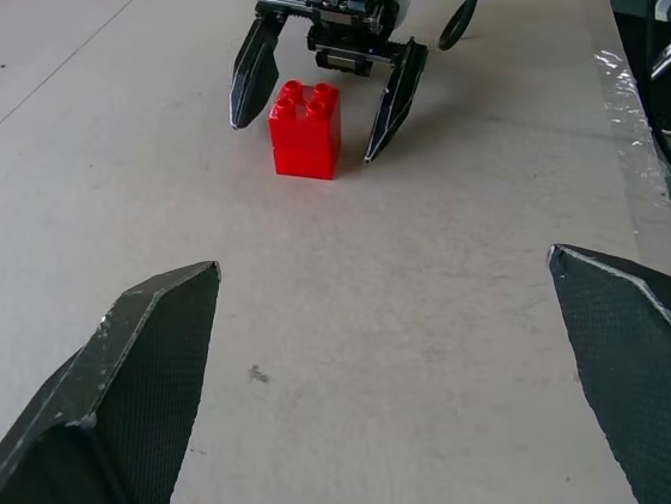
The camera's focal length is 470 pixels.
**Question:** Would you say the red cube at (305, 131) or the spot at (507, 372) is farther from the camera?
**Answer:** The red cube at (305, 131).

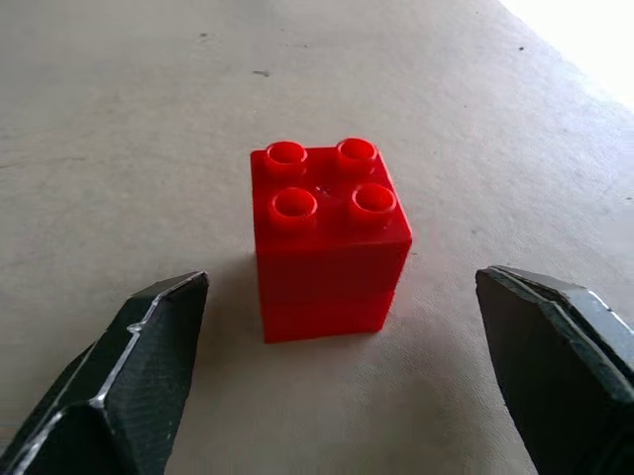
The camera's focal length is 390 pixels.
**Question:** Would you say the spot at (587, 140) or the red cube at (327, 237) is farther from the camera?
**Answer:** The spot at (587, 140).

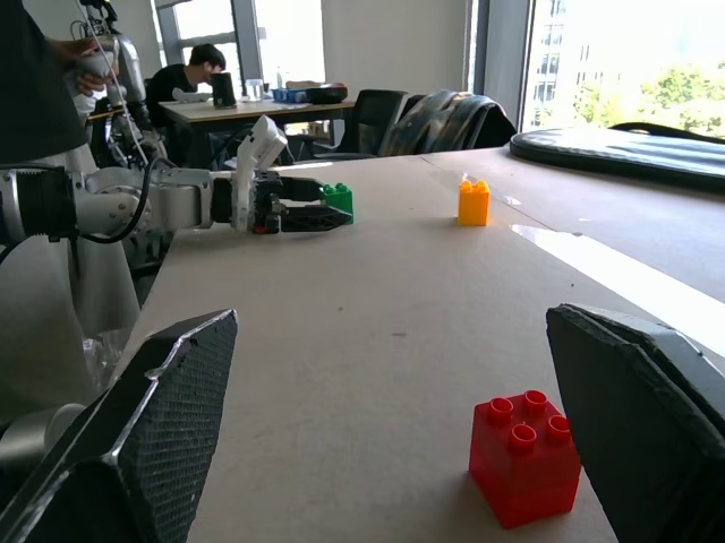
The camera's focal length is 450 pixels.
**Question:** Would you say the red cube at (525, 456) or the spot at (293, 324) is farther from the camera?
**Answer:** The spot at (293, 324).

